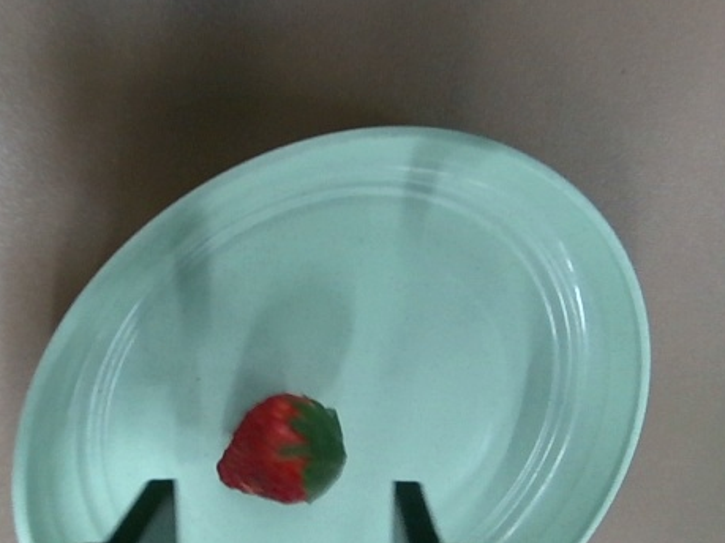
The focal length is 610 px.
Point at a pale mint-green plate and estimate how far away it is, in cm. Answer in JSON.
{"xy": [417, 280], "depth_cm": 19.3}
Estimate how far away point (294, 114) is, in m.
0.17
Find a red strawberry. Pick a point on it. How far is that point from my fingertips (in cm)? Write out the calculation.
Where the fingertips would meet: at (284, 511), depth ≈ 16.4 cm
Red strawberry: at (283, 455), depth ≈ 17.3 cm
Forward = object depth - fingertip depth = 17.3 - 16.4 = 0.9 cm
Right of the fingertips ≈ -0.1 cm
Down from the fingertips ≈ -1.3 cm
Distance = √(forward² + right² + down²) = √(0.9² + (-0.1)² + (-1.3)²) = 1.6 cm
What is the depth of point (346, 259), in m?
0.18
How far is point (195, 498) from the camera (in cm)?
19.6
